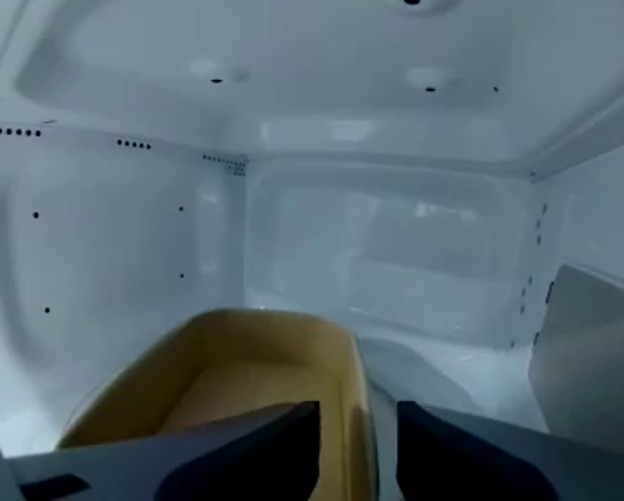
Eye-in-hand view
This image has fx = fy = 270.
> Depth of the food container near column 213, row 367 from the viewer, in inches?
Looks like 6.5 inches.
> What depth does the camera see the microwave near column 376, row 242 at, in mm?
It's roughly 256 millimetres from the lens.
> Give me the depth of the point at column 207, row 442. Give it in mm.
It's 63 millimetres away.
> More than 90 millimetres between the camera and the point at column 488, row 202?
Yes
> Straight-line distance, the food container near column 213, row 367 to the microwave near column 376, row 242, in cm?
It's about 17.5 centimetres.
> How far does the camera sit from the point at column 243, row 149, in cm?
I'd say 28.3 centimetres.
